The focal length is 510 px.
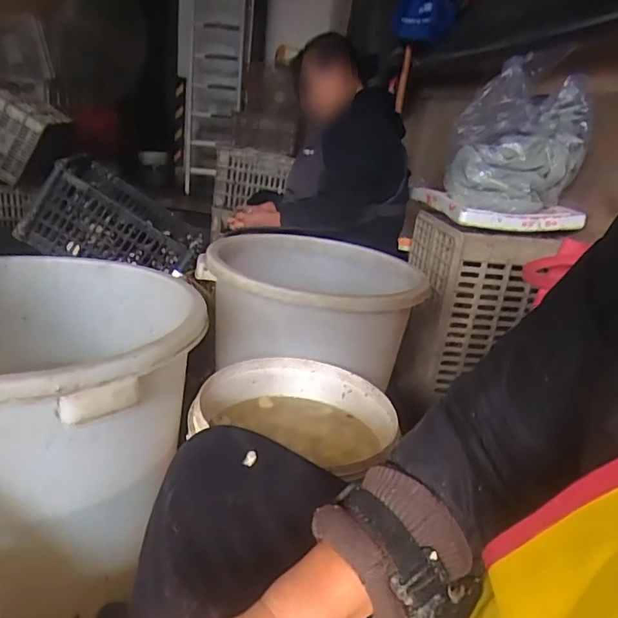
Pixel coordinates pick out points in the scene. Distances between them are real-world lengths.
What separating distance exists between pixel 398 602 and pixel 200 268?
82.5 cm

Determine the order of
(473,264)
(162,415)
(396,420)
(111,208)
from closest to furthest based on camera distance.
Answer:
(162,415), (396,420), (473,264), (111,208)

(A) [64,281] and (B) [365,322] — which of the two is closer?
(A) [64,281]

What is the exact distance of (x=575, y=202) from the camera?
4.137 feet

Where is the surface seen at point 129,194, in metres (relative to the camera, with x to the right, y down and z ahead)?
(-0.596, -0.380, 1.696)

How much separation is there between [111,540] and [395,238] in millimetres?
1175

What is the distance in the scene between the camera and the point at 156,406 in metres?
0.655

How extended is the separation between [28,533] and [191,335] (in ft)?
0.941

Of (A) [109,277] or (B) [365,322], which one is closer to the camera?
(A) [109,277]

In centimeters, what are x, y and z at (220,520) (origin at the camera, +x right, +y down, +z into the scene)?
(-7.9, 19.0, 46.0)

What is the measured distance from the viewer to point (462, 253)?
4.061 ft

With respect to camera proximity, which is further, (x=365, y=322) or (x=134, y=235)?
(x=134, y=235)

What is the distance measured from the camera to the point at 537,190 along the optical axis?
1.254m

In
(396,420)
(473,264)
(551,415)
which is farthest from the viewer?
(473,264)

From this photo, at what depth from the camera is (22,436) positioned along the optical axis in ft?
1.756

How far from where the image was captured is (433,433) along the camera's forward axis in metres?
0.373

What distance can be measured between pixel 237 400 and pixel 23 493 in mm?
386

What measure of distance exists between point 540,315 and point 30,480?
538mm

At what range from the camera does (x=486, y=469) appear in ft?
1.102

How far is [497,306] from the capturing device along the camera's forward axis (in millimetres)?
1299

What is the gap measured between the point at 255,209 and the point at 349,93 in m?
0.456

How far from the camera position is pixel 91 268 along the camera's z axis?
34.69 inches

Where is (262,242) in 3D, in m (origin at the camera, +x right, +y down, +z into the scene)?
(-0.113, -0.161, 1.231)
